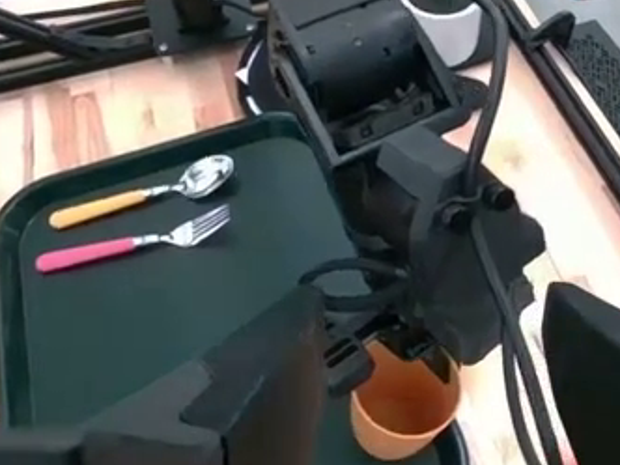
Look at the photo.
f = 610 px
[request] Of the point at [118, 28] and the point at [333, 176], which lies nearer to the camera?
[reply] Closer: the point at [333, 176]
[request] Of the point at [53, 120] and the point at [566, 243], which lies nearer to the camera?
[reply] Closer: the point at [566, 243]
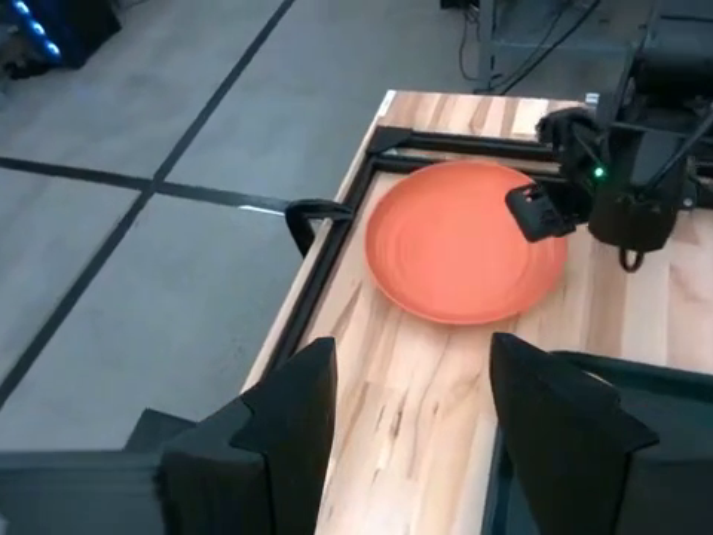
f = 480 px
[request] Of the point at [122, 186] and the point at [141, 76], which lies nearer to the camera?
[reply] Closer: the point at [122, 186]
[request] Of the point at [493, 78] and the point at [440, 103], which lies nearer to the camera?
[reply] Closer: the point at [440, 103]
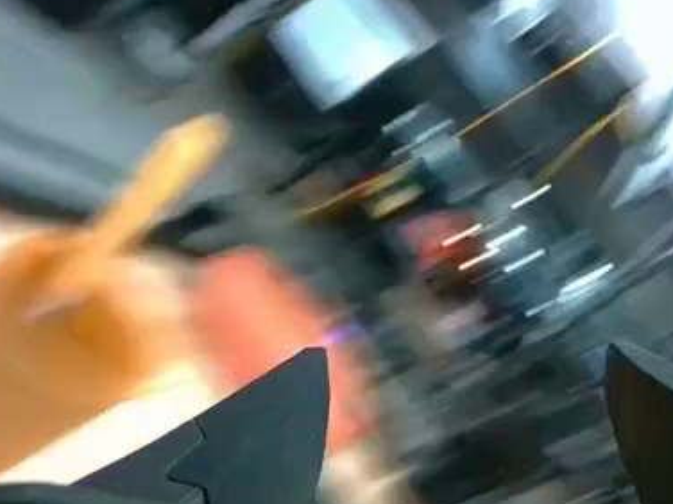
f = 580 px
[request] Of the point at [434, 231] and the point at [238, 251], which lies nearer to the camera?
[reply] Closer: the point at [238, 251]
[request] Of the point at [52, 102] and the point at [423, 252], which lies nearer to the camera?
[reply] Closer: the point at [52, 102]
